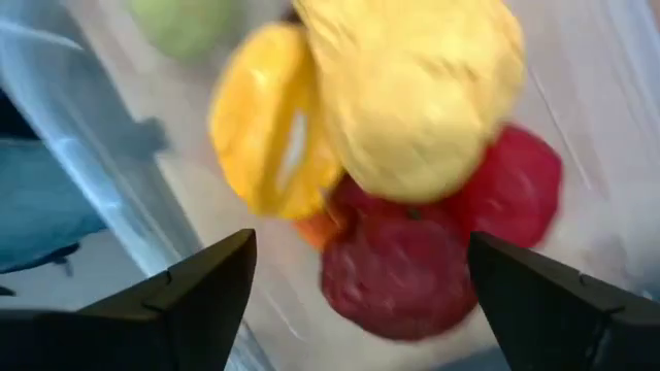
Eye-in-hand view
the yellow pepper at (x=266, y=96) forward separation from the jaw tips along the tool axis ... 5.1 centimeters
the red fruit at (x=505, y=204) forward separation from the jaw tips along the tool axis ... 2.9 centimeters
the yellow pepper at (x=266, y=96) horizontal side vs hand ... Left
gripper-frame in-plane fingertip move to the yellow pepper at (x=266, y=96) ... Left: 3.8 centimeters / up: 4.1 centimeters
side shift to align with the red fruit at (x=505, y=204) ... Right: 6.0 centimeters
